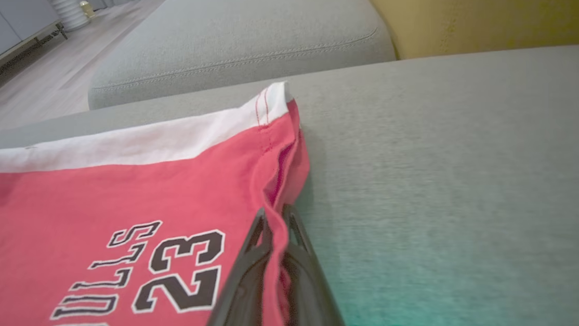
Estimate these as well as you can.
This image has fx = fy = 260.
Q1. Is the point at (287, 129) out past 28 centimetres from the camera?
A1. nope

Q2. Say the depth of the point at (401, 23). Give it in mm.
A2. 434 millimetres

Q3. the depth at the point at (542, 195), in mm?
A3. 116 millimetres

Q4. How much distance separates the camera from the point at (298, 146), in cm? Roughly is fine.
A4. 13 centimetres

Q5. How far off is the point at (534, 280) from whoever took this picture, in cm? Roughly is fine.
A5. 9 centimetres

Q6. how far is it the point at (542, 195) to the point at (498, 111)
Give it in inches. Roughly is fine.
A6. 3 inches

